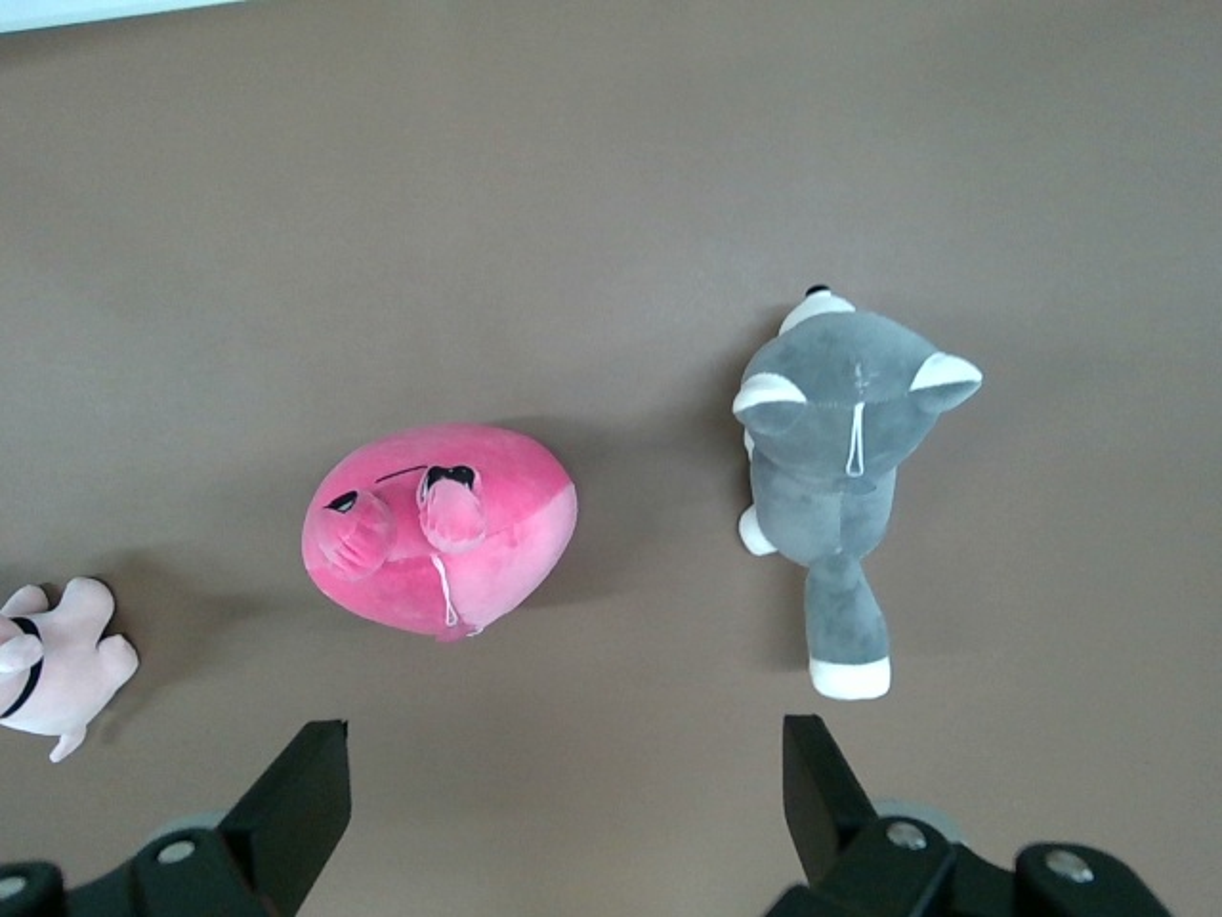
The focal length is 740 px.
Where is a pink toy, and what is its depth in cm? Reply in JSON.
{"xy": [442, 528], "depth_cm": 40.4}
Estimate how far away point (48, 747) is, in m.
0.642
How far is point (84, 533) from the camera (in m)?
0.616
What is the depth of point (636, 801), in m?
0.625
